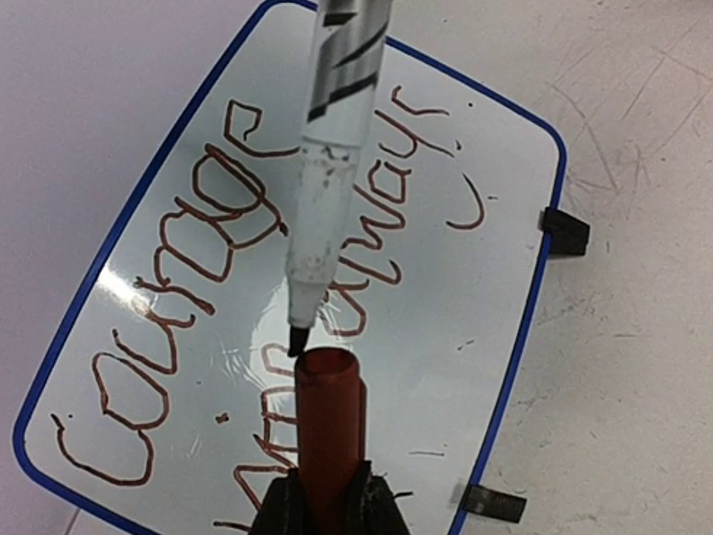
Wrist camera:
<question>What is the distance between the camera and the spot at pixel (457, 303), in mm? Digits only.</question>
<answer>249</answer>
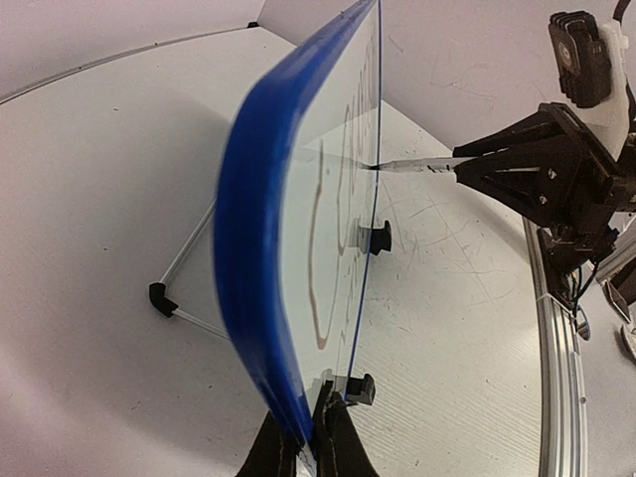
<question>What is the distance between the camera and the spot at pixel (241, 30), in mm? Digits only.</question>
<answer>590</answer>
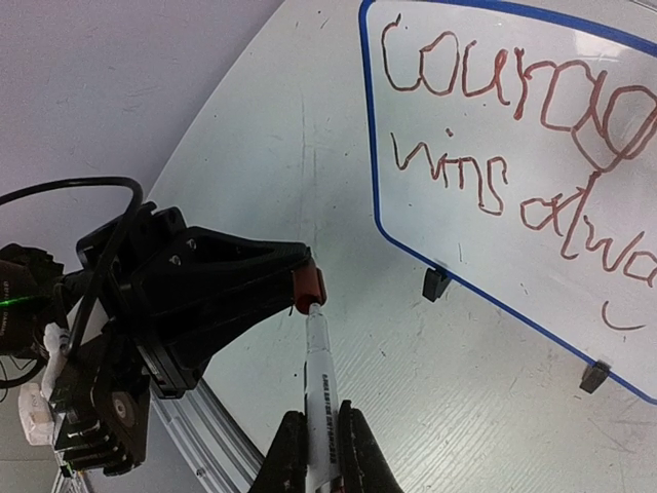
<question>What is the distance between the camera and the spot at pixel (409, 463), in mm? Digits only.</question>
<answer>275</answer>
